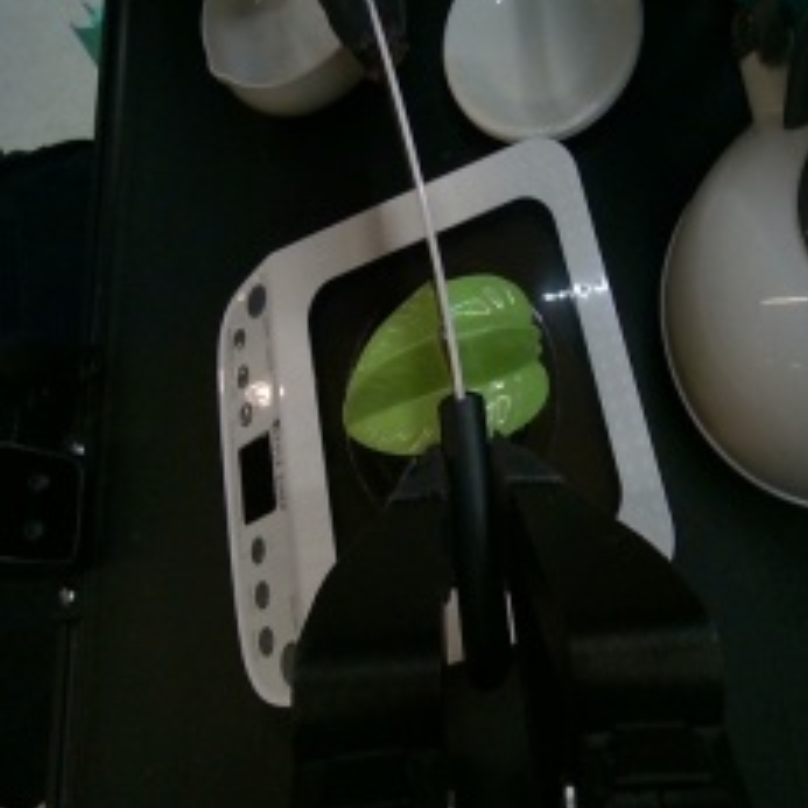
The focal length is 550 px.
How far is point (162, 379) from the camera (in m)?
0.302
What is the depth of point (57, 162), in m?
0.526
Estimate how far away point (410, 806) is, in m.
0.067
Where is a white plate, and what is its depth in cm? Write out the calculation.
Pixel: (522, 54)
Opposite edges: (445, 57), (634, 57)
Size in the image = 634 - 445 = 189 px
True size ~ 9.8 cm
Depth = focal length * true size / size in the image = 550 * 9.8 / 189 = 28.5 cm
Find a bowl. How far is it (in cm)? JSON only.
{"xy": [271, 43], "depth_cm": 31.7}
